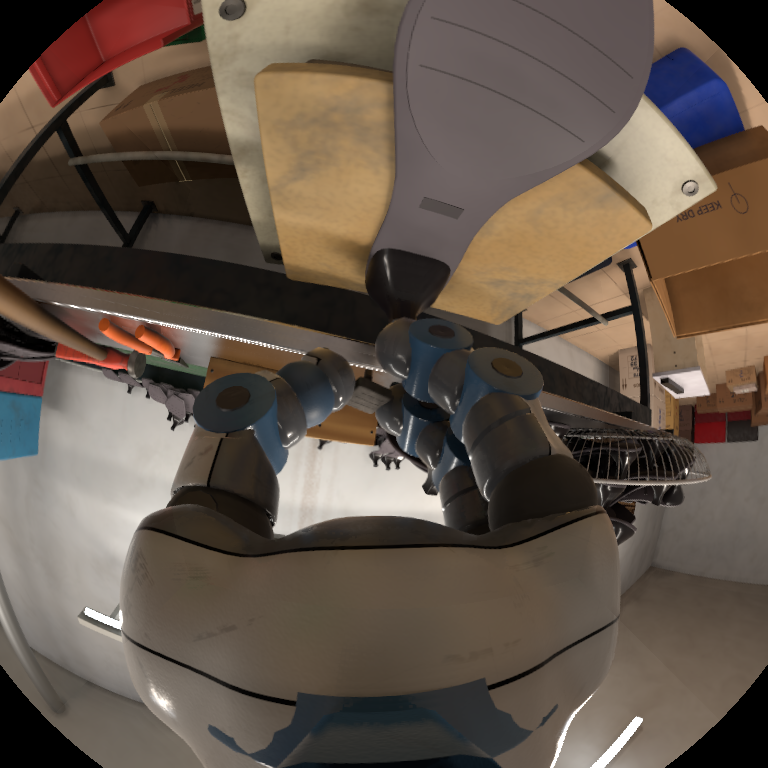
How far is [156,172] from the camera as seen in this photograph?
1.581ft

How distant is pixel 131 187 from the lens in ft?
2.223

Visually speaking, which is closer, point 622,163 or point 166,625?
point 166,625

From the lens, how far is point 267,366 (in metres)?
0.239

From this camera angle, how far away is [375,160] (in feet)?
0.304

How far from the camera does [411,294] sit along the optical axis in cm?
16.1

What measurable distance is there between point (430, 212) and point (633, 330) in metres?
2.035

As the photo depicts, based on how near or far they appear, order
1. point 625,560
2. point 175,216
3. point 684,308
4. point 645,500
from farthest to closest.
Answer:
point 625,560, point 175,216, point 684,308, point 645,500

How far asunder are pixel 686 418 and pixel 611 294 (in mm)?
3985

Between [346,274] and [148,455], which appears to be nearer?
[346,274]

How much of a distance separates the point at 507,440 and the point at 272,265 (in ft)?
4.136

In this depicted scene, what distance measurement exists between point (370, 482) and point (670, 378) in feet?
4.739

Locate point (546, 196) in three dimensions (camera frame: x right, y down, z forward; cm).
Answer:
(7.1, -8.1, 9.2)

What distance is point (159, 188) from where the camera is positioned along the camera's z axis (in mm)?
735

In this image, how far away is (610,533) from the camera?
0.108 ft

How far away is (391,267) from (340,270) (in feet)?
0.162

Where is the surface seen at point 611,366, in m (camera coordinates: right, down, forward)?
(2.087, -0.161, 2.050)

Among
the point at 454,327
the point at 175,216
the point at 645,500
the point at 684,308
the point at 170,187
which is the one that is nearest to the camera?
the point at 454,327

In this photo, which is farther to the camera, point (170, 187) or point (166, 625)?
point (170, 187)

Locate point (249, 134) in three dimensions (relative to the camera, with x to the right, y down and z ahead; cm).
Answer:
(-7.4, -13.7, 10.2)

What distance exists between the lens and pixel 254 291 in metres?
0.307

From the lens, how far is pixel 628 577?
2.231 metres

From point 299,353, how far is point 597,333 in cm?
204.8
